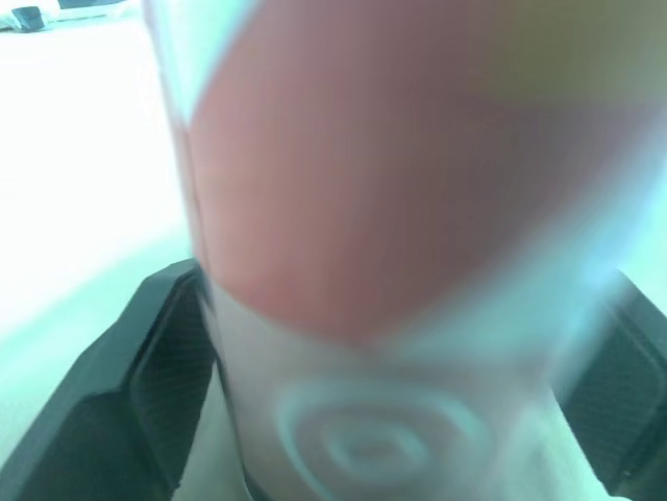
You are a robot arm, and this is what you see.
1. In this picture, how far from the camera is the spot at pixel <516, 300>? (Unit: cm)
6.2 cm from the camera.
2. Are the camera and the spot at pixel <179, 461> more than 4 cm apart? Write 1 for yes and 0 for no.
1
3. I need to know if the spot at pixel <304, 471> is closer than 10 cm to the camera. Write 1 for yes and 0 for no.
1
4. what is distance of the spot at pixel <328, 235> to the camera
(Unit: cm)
I'd say 5.9 cm.
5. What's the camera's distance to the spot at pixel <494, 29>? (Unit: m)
The camera is 0.048 m from the spot at pixel <494, 29>.
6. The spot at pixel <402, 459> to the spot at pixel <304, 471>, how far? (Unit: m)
They're about 0.016 m apart.
